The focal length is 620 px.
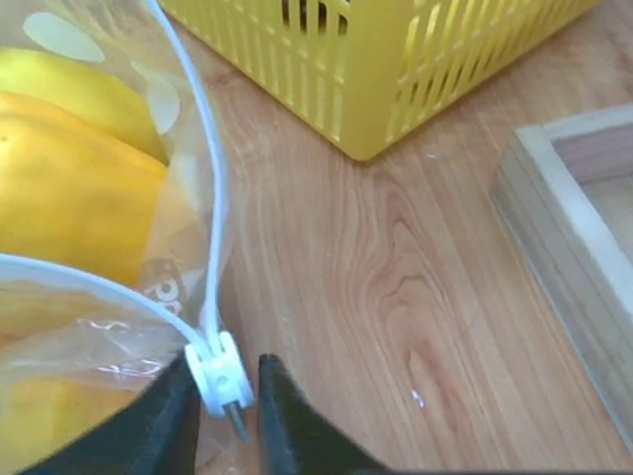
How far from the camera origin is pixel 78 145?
174mm

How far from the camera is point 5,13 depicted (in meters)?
0.21

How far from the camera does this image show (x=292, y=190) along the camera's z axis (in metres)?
0.39

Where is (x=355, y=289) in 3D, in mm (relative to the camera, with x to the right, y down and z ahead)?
(21, 29, 345)

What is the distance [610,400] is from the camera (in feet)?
0.99

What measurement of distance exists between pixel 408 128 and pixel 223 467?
231 millimetres

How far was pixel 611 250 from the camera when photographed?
0.30m

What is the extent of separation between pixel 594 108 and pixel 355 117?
0.18 meters

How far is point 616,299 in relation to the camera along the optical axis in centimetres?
28.7

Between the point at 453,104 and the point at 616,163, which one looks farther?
the point at 453,104

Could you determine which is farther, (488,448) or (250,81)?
(250,81)

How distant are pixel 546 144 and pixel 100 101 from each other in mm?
234

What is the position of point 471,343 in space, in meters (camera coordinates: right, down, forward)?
(0.080, 0.056, 0.327)

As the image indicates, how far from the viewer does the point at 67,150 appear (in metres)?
0.17

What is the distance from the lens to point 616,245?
30.1cm

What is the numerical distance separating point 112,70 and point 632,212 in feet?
0.99
